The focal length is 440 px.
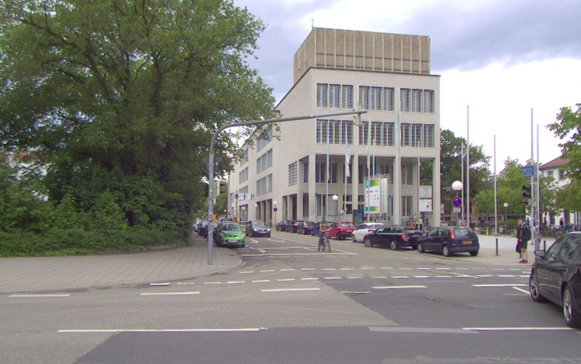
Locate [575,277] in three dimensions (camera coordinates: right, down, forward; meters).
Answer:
(3.96, 1.29, 6.48)

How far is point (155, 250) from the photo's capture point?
64.8 ft

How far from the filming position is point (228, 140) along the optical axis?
98.1 ft

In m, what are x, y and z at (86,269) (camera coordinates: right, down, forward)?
(-6.23, 2.55, 12.92)

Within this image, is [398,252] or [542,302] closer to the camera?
[542,302]

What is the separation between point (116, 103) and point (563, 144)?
22.8m

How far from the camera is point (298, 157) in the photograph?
2322 inches

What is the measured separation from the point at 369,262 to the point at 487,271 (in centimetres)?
400

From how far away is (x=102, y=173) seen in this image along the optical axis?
21.4 meters

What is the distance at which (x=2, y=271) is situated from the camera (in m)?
11.8

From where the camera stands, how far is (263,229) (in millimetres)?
40251

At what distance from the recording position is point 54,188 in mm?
22116

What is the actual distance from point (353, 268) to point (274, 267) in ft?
8.44

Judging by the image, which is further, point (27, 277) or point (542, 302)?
point (27, 277)

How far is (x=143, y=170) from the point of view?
24873 mm

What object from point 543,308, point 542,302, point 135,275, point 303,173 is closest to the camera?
point 543,308

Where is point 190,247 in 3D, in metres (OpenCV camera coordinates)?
(-5.24, 3.27, 22.47)

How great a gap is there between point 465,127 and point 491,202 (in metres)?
20.6

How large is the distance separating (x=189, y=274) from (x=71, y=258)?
5.38 m

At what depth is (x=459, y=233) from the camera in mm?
22522

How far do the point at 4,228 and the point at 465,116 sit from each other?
3087 cm

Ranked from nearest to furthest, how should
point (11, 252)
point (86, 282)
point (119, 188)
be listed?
point (86, 282) < point (11, 252) < point (119, 188)

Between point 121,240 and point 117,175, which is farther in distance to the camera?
point 117,175
